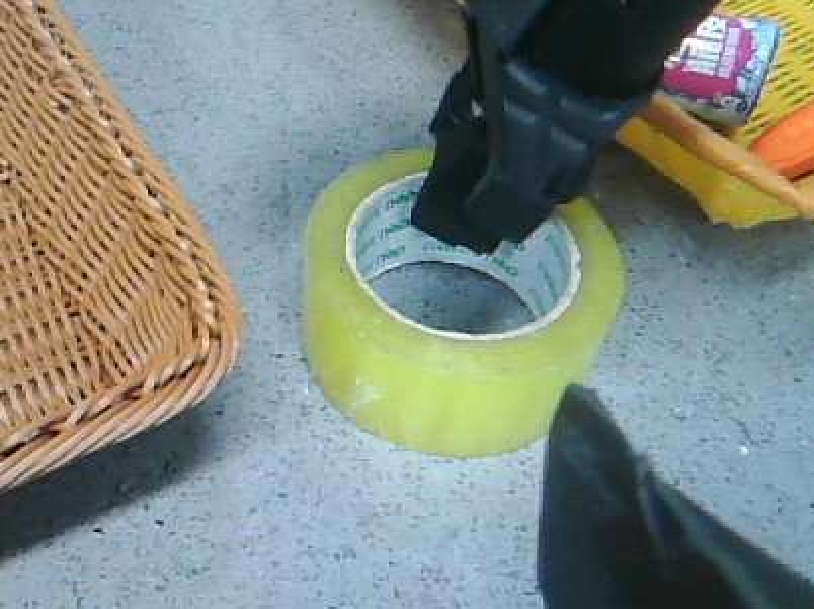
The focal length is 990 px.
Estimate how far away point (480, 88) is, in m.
0.30
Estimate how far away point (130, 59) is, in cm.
49.2
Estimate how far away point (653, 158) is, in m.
0.40
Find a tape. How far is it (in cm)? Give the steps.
Location: (450, 393)
Endpoints: (306, 259), (593, 358)
Size in the image = √((593 − 306)² + (358 − 259)²) = 304 px
True size ≈ 10.1 cm
Distance = focal length × true size ÷ size in the image = 990 × 10.1 ÷ 304 = 32.9 cm
